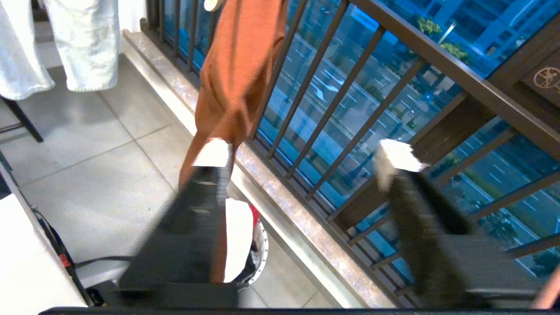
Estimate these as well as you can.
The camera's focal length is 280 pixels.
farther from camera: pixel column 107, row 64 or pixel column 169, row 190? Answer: My answer is pixel column 169, row 190.
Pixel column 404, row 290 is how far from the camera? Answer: Estimated at 104.2 cm.
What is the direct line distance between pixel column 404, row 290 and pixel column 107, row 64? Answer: About 145.5 cm.
